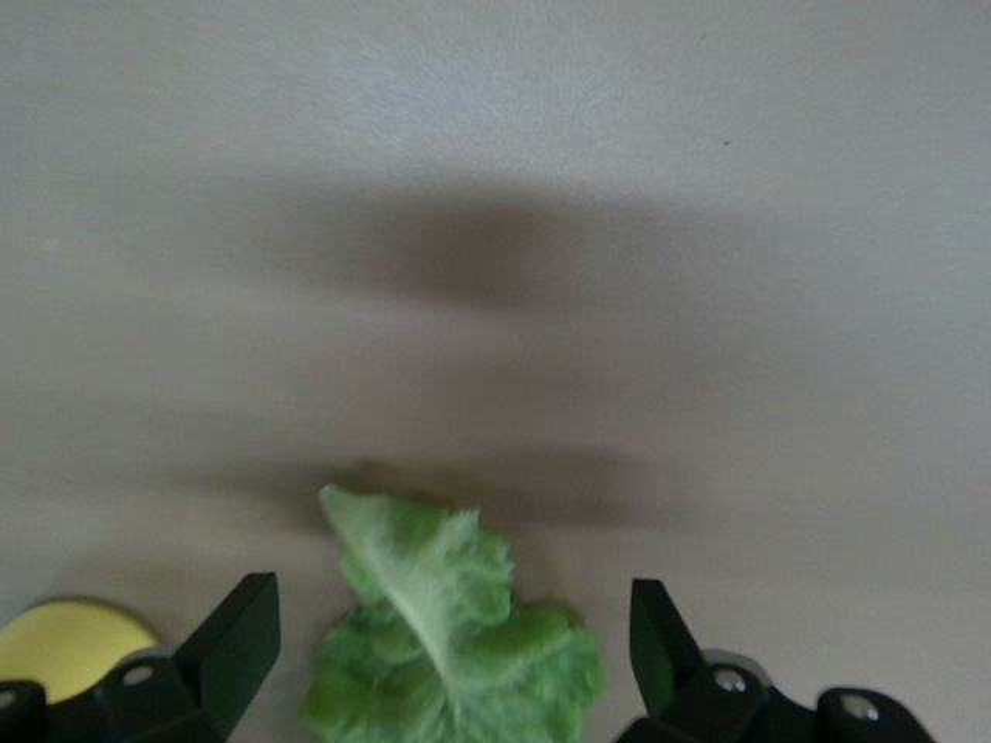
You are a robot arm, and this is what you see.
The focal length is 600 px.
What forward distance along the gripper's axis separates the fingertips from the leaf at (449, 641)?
Roughly 44 millimeters
